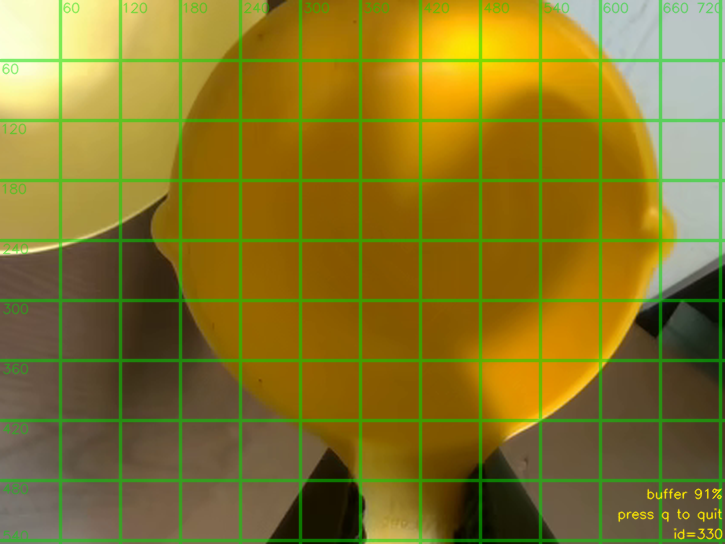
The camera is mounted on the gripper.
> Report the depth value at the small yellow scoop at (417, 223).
10 centimetres
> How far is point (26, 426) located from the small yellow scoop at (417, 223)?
39 centimetres
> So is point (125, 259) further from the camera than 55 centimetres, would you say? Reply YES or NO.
NO
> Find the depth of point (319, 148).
9 centimetres
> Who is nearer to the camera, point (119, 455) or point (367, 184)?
Point (367, 184)
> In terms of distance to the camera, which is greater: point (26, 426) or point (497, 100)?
Point (26, 426)
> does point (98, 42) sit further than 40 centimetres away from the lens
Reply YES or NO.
NO
